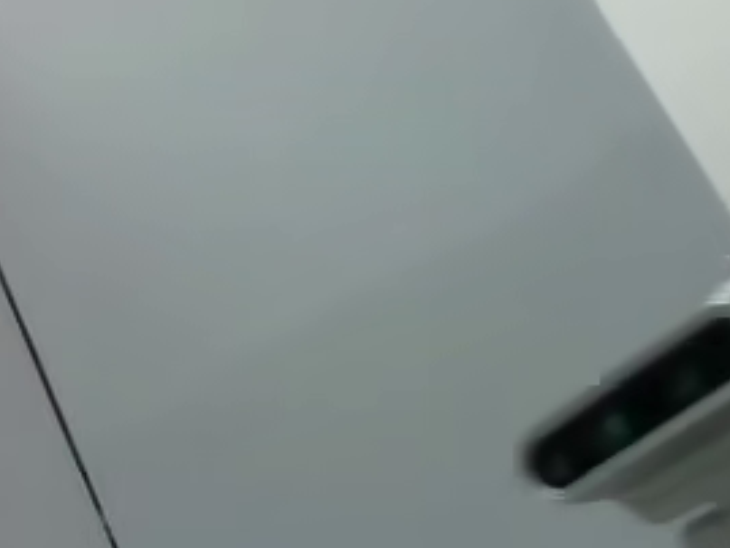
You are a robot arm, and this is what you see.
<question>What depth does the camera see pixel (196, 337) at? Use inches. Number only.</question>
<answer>40.0</answer>
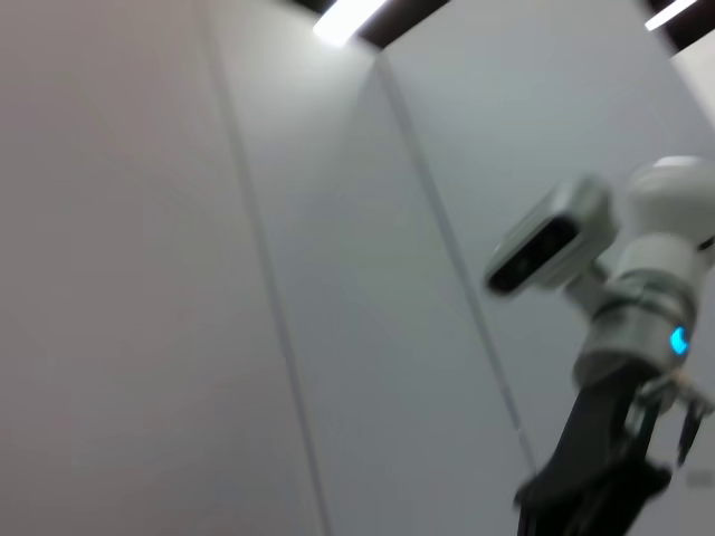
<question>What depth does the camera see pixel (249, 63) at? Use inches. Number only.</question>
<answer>39.4</answer>
